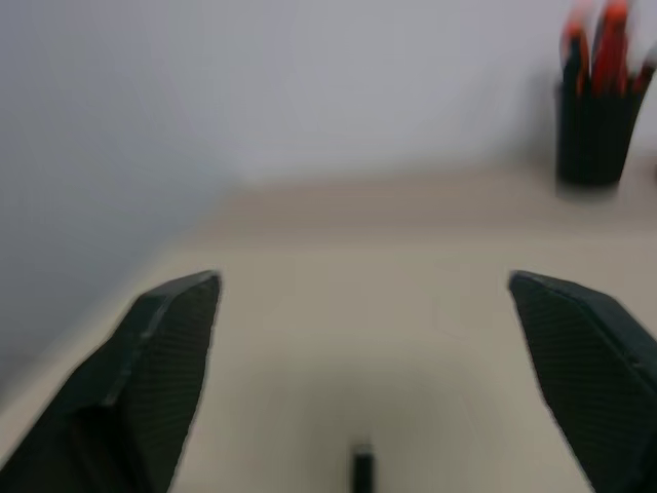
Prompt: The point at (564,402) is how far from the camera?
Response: That's 7.9 centimetres.

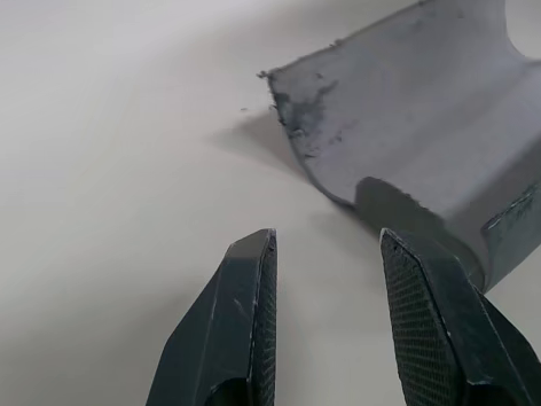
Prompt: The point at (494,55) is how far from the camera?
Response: That's 22.8 centimetres.

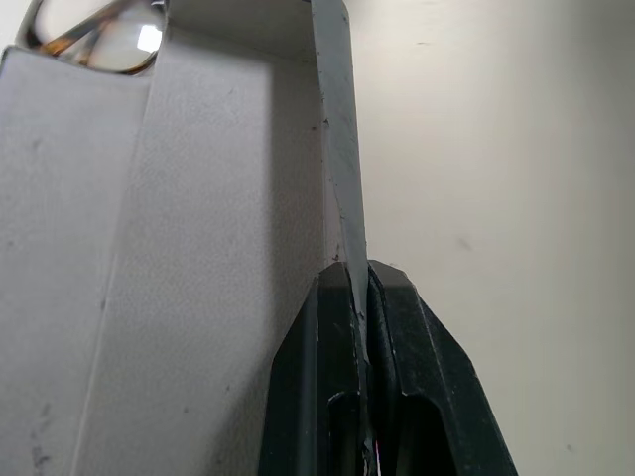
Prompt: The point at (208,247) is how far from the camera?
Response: That's 10.9 centimetres.

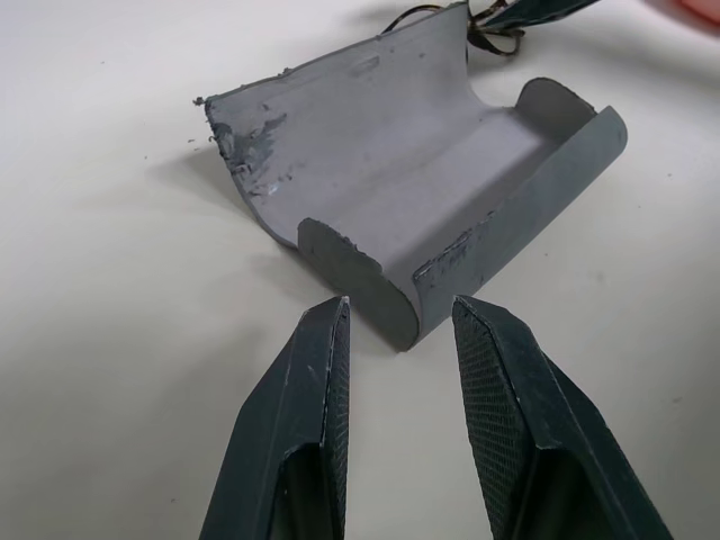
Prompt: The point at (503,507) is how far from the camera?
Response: That's 7.0 centimetres.

